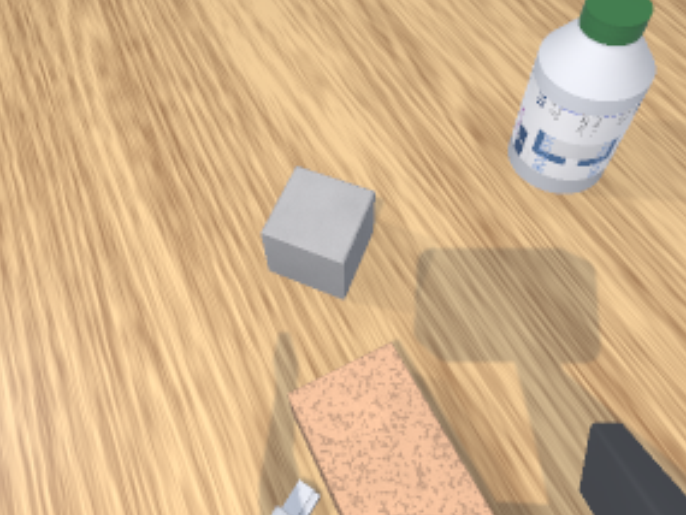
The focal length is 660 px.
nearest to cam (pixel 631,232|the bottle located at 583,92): bottle located at 583,92
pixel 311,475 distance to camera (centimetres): 35
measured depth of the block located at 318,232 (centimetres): 35
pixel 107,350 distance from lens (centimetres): 37
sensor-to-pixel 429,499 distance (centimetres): 31
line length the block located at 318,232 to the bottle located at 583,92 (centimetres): 15
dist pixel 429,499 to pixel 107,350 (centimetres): 19
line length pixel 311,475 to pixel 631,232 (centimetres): 23
